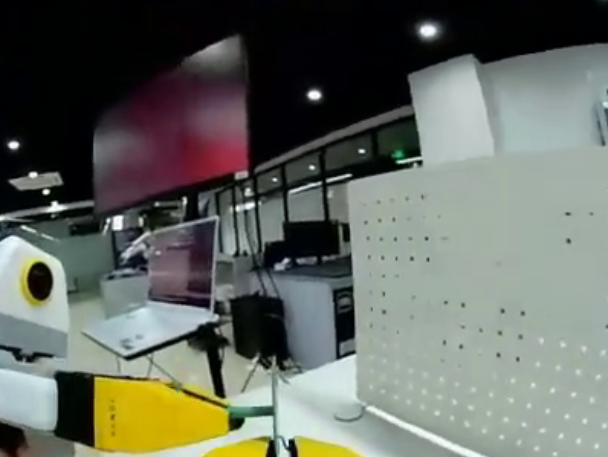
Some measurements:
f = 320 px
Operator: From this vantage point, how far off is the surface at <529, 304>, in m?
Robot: The surface at <529, 304> sits about 0.272 m away.
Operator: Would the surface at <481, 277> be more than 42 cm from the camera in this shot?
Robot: No.
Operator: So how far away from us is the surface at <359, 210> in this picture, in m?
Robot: Maybe 0.479 m.
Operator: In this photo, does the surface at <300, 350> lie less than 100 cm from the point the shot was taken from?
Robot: No.
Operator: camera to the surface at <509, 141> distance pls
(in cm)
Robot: It's about 230.3 cm away.
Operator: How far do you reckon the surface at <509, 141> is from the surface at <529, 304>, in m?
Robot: Close to 2.683 m.
